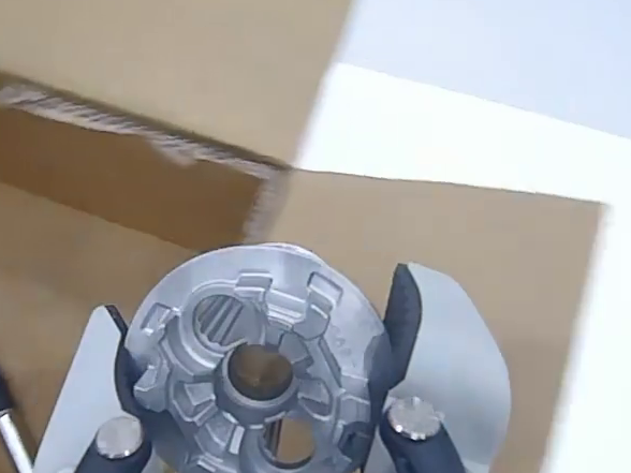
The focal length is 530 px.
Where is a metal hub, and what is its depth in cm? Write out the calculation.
Pixel: (189, 329)
Endpoints: (133, 361), (371, 384)
Size in the image = sqrt((371 - 133)**2 + (384 - 361)**2) = 239 px
Real size ~ 5.1 cm
Distance = focal length * real size / size in the image = 530 * 5.1 / 239 = 11.3 cm
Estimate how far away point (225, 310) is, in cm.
11.4
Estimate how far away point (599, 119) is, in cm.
108.5
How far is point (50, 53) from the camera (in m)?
0.24
